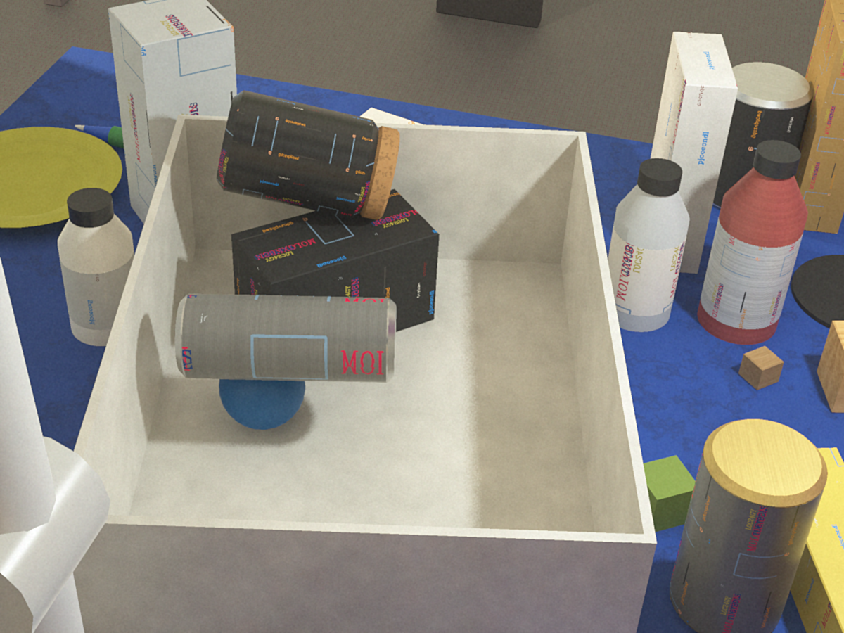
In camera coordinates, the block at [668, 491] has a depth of 31.4in.
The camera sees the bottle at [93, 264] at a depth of 34.8in.
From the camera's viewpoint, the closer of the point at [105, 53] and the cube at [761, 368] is the cube at [761, 368].
